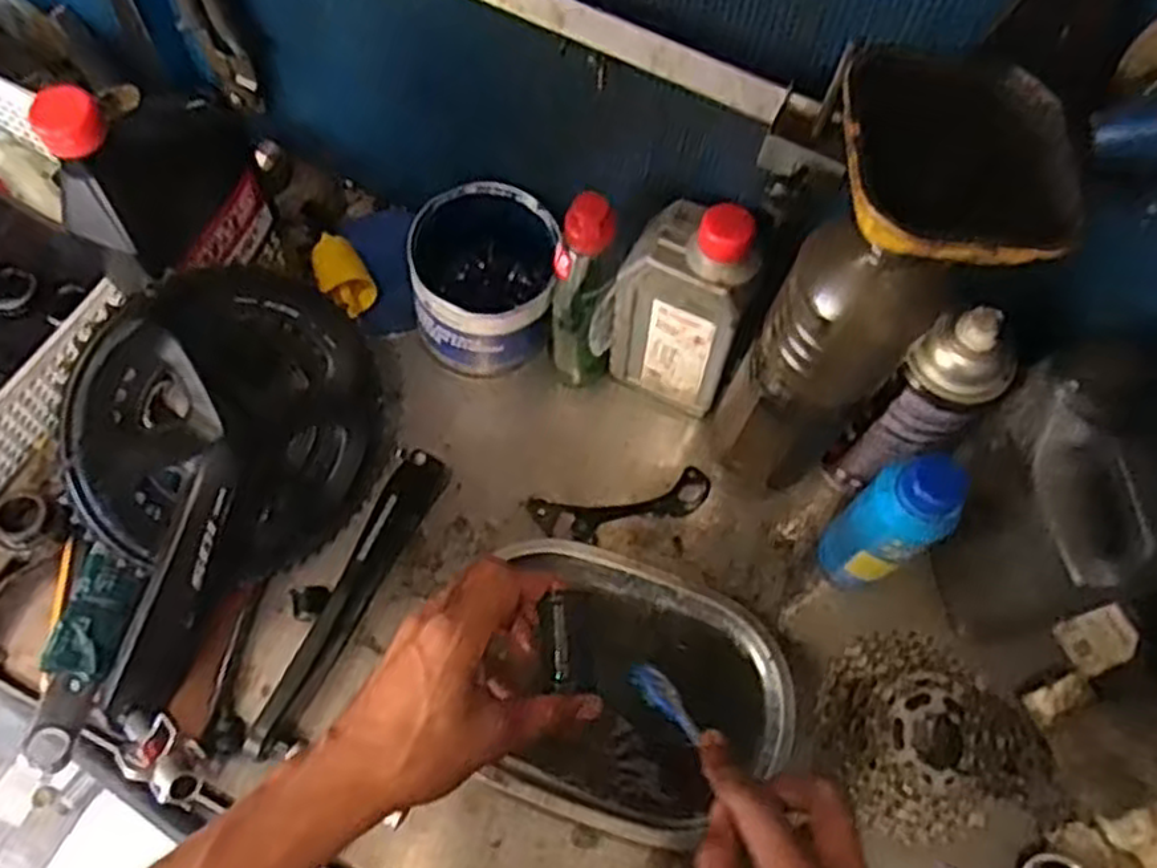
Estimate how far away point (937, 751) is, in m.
0.536
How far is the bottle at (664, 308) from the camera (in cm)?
57.7
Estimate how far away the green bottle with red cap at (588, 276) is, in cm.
59.3
